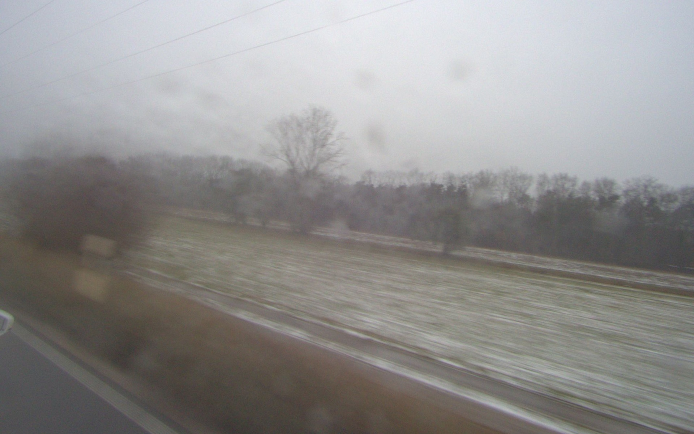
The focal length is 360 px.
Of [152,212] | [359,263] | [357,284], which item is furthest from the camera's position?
[359,263]

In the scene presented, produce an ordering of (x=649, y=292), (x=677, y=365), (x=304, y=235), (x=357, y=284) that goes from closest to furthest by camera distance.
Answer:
(x=677, y=365)
(x=357, y=284)
(x=649, y=292)
(x=304, y=235)

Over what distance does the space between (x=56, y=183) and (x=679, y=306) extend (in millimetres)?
46075

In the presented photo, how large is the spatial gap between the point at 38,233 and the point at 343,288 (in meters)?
15.4

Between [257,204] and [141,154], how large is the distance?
64.8m

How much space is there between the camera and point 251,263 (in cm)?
2913

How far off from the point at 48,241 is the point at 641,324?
30.9 metres

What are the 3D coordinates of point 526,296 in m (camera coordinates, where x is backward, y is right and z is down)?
(-28.82, 14.36, 5.41)

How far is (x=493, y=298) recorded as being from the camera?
26071 millimetres

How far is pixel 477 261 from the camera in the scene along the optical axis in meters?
54.4

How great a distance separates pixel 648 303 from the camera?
108 ft

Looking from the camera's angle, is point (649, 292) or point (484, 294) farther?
point (649, 292)

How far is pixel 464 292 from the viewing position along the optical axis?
27.5 m

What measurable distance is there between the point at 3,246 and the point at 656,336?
27.8 meters

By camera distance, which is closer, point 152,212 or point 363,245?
point 152,212

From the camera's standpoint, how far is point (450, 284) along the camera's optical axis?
30.9 m

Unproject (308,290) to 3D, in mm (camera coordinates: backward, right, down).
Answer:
(-21048, -2375, 3618)

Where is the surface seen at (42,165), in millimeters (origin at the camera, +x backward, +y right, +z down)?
(-10748, -9227, -1770)

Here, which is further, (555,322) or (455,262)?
(455,262)

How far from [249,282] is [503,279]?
28.8 metres

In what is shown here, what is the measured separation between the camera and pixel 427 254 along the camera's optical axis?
5736 centimetres

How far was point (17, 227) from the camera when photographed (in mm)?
11665

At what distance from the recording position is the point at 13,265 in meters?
6.27
